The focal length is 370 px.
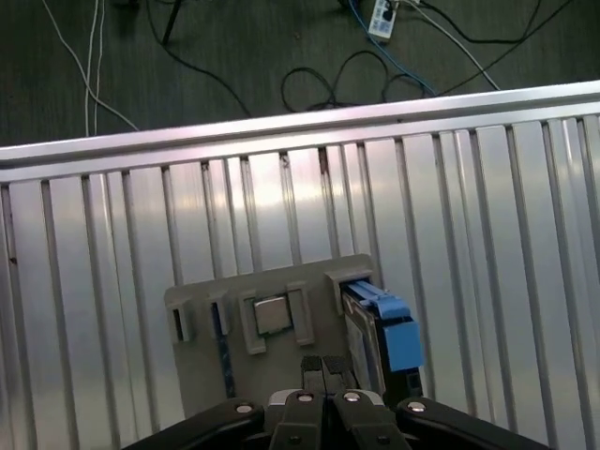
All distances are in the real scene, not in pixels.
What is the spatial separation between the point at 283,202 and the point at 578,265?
1.038ft

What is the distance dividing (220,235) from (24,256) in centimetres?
19.5

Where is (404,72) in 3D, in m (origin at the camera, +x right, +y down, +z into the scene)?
(0.358, -0.527, 1.244)

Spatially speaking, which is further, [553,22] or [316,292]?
[553,22]

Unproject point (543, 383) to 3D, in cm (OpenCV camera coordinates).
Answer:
(25.5, 16.1, 38.3)

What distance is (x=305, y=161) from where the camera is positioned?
0.379 m

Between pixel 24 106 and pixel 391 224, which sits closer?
pixel 391 224

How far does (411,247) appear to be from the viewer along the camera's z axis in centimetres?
38.4

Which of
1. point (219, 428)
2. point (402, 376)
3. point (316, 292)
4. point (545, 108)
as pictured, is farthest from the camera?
point (545, 108)

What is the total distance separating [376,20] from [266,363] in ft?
4.047

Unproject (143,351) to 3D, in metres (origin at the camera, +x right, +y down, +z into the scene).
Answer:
(-0.153, 0.121, 0.368)

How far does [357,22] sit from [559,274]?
1135 millimetres

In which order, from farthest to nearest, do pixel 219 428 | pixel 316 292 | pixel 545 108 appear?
1. pixel 545 108
2. pixel 316 292
3. pixel 219 428

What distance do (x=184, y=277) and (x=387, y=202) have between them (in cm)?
21.9

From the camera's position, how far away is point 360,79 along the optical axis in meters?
1.237

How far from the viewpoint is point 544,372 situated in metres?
0.383

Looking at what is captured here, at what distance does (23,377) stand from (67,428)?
66 mm

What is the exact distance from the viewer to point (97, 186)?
0.370 metres

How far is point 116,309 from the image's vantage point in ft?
1.204

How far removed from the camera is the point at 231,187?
37.5 centimetres

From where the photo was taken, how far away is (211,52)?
1.215m

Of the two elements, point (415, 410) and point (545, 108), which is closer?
point (415, 410)

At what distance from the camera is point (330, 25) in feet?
4.045
